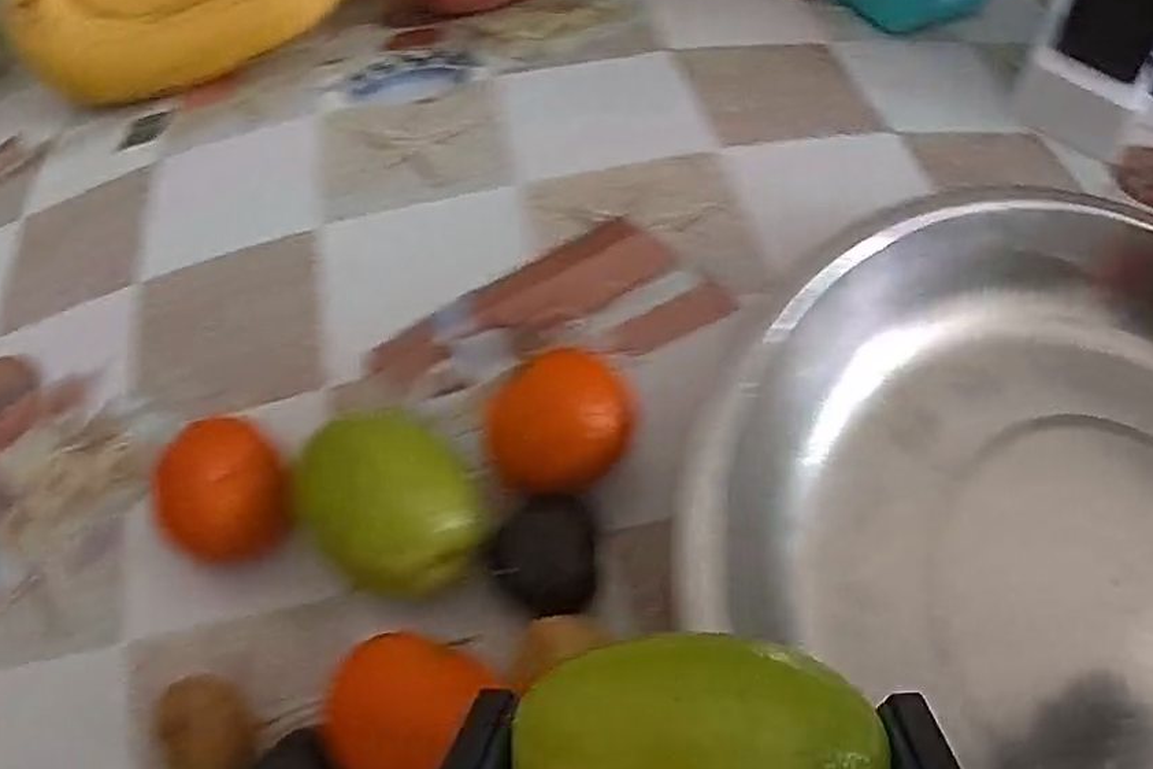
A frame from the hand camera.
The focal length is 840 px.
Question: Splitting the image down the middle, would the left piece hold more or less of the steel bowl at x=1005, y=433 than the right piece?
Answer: less

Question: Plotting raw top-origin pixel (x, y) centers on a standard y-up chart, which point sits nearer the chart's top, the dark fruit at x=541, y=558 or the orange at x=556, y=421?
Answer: the dark fruit

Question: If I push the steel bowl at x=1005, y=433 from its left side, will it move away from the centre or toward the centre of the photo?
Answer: away from the centre

